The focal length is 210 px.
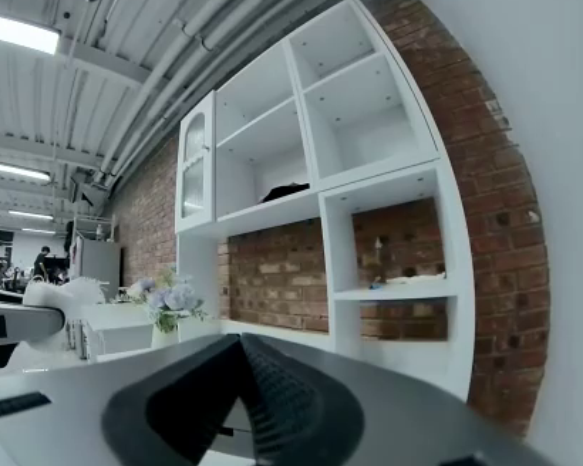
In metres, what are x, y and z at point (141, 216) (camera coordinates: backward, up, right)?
(-1.934, 0.176, -1.598)

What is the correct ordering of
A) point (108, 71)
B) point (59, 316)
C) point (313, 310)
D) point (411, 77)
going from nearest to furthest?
point (59, 316) < point (411, 77) < point (313, 310) < point (108, 71)

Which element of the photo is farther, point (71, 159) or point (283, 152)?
point (71, 159)

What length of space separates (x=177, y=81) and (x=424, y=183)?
170.2 centimetres

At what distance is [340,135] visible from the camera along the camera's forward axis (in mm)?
750

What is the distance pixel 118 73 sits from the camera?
1114mm

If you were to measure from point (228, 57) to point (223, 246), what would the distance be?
134.4 cm

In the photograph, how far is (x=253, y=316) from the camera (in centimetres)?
97.7

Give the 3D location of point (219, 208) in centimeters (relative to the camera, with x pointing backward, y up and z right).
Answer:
(-76.4, 9.4, -26.5)

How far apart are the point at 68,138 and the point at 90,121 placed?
59.3cm

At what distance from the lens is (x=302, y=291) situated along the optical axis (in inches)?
33.80

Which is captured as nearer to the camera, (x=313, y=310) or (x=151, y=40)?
(x=313, y=310)

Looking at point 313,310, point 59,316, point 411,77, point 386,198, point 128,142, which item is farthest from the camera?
point 128,142

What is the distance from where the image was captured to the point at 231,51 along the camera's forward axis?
1.161 m

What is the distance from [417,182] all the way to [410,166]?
67mm

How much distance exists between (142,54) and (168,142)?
85.6cm

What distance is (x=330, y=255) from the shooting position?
19.83 inches

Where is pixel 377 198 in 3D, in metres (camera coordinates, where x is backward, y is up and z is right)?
(-0.565, 0.089, 0.227)

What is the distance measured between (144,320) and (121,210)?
209.8cm

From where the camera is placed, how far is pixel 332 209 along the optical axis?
55.8 centimetres

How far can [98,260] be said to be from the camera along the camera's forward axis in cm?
189.0

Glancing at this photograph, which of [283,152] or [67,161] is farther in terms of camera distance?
[67,161]

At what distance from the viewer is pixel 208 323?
0.938 meters
